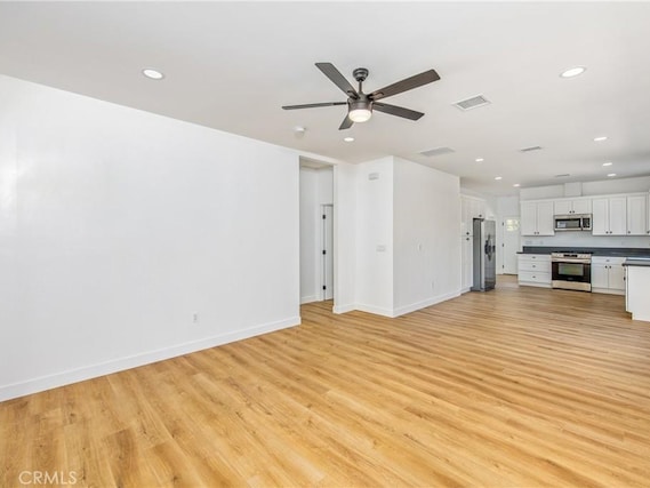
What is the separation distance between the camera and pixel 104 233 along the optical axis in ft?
10.8

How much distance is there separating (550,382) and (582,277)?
6399 mm

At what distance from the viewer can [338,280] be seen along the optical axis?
234 inches

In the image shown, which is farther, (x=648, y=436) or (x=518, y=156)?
(x=518, y=156)

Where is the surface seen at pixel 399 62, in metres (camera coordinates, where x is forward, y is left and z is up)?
(2.54, -0.60, 1.49)

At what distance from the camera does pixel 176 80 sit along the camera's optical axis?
2857 mm

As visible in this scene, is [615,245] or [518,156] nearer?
[518,156]

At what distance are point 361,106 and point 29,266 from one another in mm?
3394

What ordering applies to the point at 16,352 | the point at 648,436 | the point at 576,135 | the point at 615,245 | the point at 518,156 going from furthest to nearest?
the point at 615,245 → the point at 518,156 → the point at 576,135 → the point at 16,352 → the point at 648,436

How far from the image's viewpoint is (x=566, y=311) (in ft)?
19.5

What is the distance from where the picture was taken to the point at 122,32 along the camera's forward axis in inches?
85.8

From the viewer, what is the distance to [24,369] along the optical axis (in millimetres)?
2833

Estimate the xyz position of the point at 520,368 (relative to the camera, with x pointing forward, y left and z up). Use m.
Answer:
(3.42, -2.13, -1.36)

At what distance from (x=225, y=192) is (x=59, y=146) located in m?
1.77

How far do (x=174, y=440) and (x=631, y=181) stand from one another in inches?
423

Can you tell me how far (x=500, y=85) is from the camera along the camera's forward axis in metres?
2.95

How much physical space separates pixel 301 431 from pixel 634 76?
4.18 m

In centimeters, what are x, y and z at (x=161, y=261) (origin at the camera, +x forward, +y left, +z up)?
(369, 197, -21)

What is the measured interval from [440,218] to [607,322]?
3241 millimetres

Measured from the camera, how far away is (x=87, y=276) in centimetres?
318

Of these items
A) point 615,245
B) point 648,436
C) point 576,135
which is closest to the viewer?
point 648,436

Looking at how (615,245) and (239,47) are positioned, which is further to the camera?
(615,245)

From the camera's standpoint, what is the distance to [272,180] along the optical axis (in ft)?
15.7
